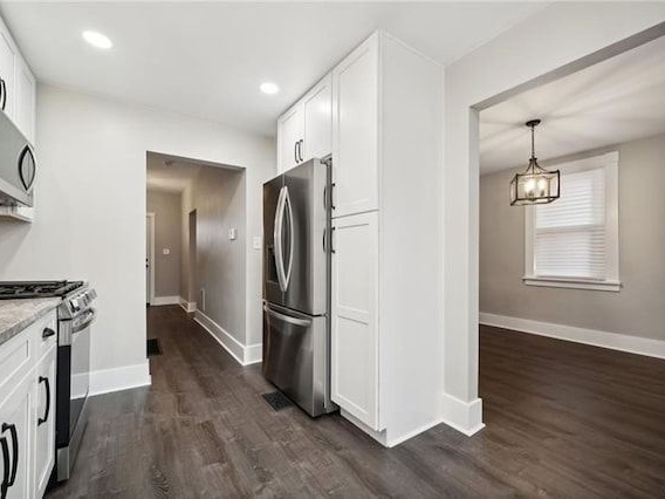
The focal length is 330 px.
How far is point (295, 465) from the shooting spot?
5.90ft

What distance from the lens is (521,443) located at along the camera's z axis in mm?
2021

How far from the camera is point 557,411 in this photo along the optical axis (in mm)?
2439

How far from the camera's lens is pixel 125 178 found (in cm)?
290

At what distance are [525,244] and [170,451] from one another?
199 inches

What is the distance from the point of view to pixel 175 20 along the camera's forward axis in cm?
190

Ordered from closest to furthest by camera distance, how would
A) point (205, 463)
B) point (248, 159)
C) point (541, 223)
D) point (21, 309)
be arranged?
point (21, 309) < point (205, 463) < point (248, 159) < point (541, 223)

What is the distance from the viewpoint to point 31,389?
128cm

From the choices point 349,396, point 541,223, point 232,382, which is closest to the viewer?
point 349,396

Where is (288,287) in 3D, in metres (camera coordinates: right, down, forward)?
(-0.34, 0.29, 2.54)

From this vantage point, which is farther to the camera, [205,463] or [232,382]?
[232,382]

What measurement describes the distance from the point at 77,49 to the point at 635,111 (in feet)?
15.2

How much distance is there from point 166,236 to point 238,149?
473cm

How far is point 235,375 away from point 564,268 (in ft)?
14.6

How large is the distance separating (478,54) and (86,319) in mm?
2930

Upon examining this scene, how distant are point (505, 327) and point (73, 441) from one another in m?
5.39

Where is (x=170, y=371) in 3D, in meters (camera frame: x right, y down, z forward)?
(-1.58, 1.19, 3.20)

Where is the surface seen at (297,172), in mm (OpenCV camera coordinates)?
(-258, -572, 2450)

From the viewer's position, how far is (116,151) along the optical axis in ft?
9.43

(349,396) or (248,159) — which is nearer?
(349,396)

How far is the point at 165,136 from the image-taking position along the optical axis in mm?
3085

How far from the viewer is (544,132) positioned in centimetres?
367

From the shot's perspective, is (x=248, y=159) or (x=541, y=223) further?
(x=541, y=223)
